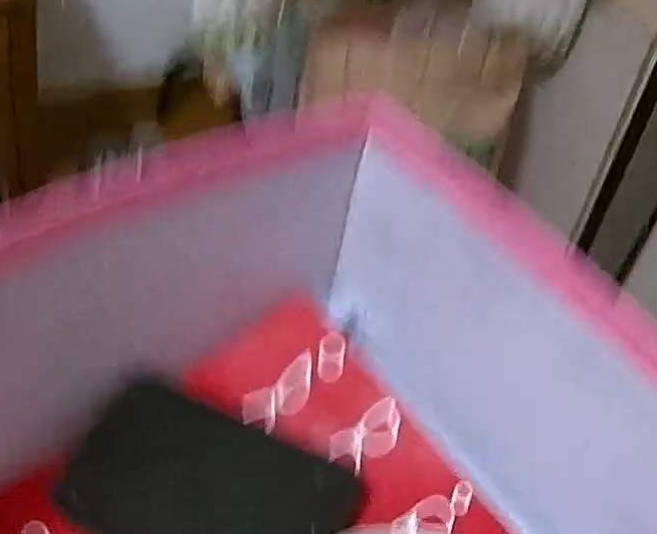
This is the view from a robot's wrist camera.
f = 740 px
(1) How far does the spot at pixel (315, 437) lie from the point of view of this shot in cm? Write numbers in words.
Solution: twenty-six centimetres
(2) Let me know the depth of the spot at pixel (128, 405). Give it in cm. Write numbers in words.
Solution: twenty-six centimetres
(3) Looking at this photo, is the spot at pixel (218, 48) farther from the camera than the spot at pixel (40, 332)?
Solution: yes
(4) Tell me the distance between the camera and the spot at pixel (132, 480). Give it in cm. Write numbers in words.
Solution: twenty-three centimetres
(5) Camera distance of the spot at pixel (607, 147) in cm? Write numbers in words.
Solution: one hundred fourteen centimetres
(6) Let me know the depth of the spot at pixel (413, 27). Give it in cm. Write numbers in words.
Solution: one hundred nine centimetres
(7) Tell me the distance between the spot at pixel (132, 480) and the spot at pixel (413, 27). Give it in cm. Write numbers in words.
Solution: ninety-eight centimetres
